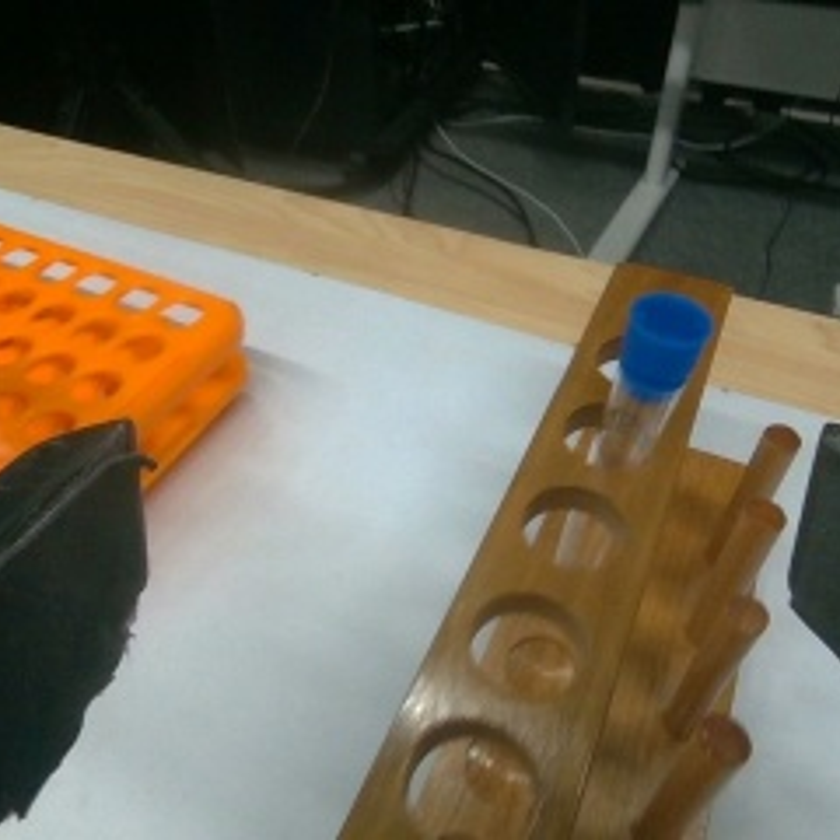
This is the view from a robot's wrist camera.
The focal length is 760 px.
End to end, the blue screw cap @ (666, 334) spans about 2 centimeters.
